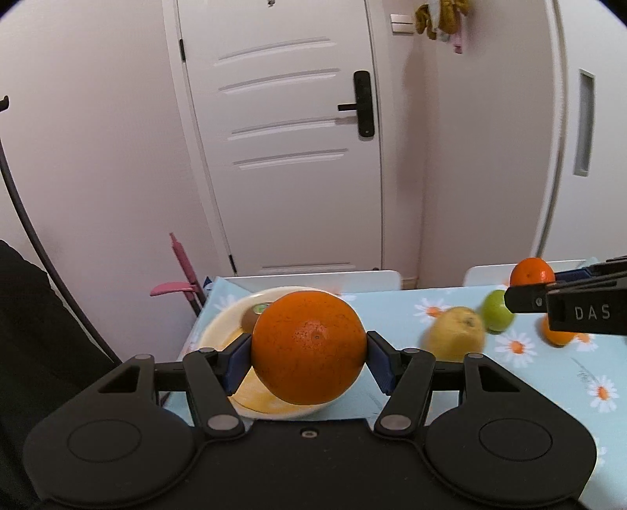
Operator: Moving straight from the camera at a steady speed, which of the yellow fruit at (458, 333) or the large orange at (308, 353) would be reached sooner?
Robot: the large orange
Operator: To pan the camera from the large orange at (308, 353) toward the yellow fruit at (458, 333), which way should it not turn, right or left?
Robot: left
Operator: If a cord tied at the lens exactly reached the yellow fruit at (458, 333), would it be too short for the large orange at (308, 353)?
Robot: no
